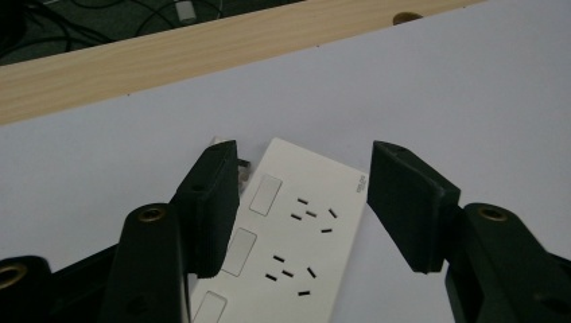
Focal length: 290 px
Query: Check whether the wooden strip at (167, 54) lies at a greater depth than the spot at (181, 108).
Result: Yes.
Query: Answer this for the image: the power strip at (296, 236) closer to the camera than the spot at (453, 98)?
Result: Yes.
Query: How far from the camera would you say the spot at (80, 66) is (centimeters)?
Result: Roughly 31.4 cm from the viewpoint.
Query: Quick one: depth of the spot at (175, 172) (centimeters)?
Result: Its depth is about 24.4 cm.
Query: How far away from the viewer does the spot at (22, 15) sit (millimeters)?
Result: 1167 mm from the camera.
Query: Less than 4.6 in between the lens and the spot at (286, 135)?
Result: No.
